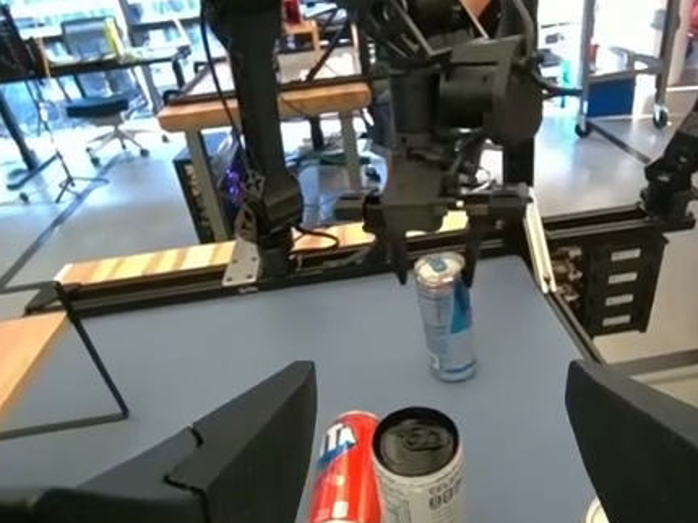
What's the spacing between the jaw tips and the slim can at (x=417, y=455)? Report lengths in millimeters. Answer in JSON.

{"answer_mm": 212}

